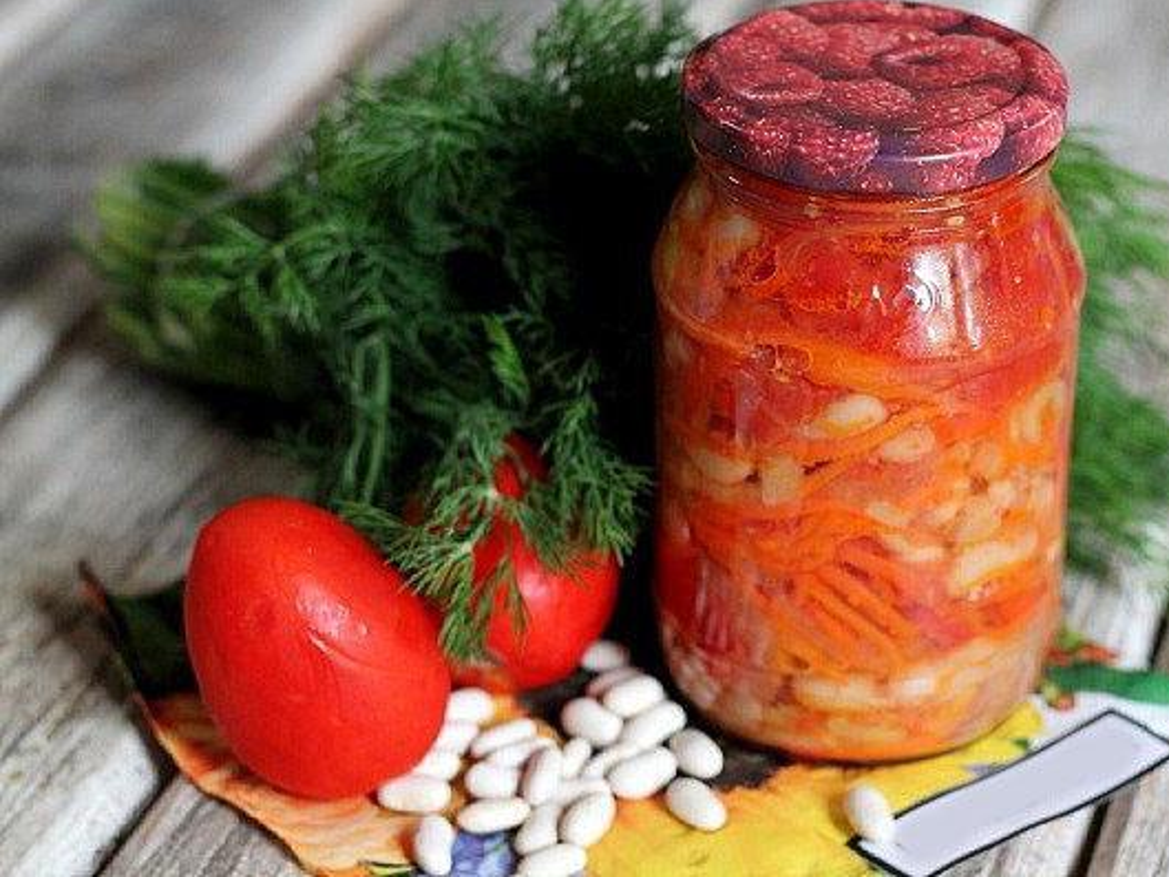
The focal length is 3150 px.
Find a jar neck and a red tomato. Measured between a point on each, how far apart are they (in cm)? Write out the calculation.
Jar neck: pixel (873, 204), depth ≈ 59.6 cm
Red tomato: pixel (310, 650), depth ≈ 63.0 cm
Offset in the image plane ≈ 14.0 cm
Depth offset = 63.0 − 59.6 = 3.4 cm
Straight-line distance = √(offset in the image plane² + depth offset²) = √(14.0² + 3.4²) = 14.4 cm
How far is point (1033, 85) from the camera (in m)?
0.610
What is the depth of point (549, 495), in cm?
66.6
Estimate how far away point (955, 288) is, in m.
0.609
